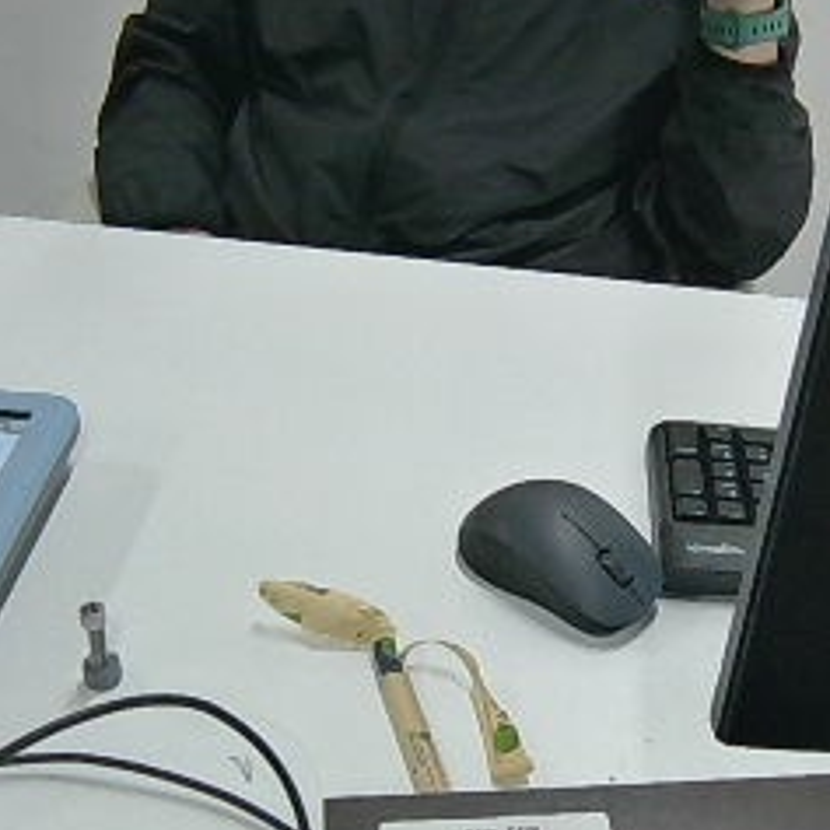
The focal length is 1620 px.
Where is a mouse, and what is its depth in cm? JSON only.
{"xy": [541, 537], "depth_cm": 76.4}
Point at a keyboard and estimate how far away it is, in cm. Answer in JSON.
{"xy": [705, 467], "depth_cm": 84.4}
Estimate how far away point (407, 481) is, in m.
0.844
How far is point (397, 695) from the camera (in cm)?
70.2
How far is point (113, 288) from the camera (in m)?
0.990
